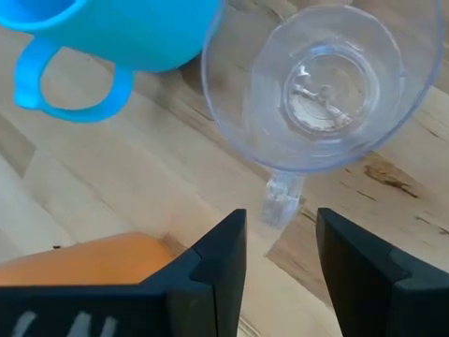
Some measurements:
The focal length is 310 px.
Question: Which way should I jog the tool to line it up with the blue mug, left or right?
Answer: left

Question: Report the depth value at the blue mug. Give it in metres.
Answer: 0.138 m

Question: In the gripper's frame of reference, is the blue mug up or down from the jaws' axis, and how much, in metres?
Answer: 0.065 m up

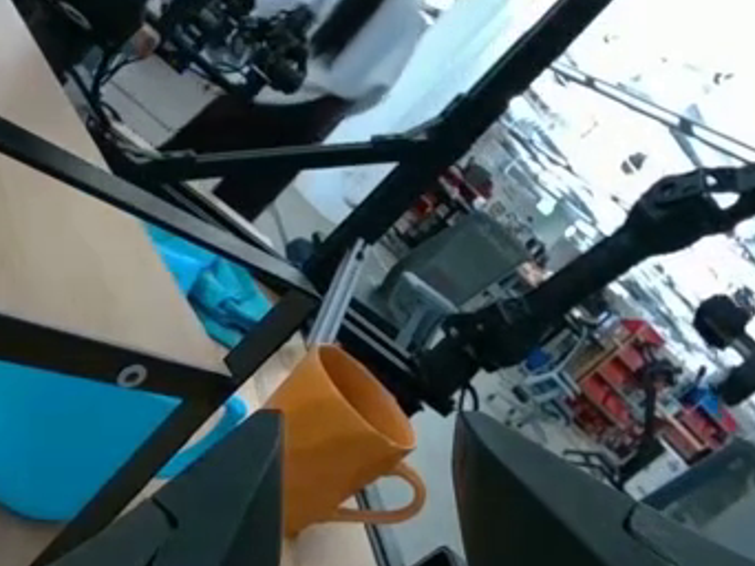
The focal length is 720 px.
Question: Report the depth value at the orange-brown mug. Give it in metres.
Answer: 0.423 m

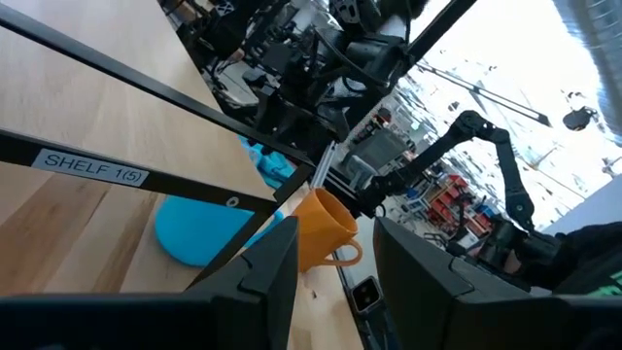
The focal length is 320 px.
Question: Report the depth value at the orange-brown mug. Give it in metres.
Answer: 0.421 m

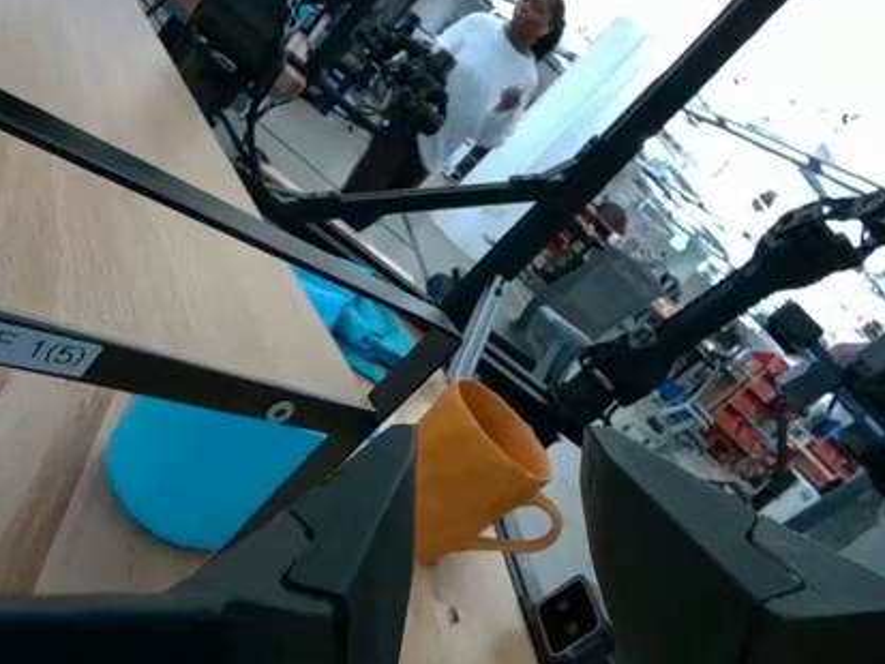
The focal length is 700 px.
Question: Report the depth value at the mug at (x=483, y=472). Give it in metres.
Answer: 0.425 m

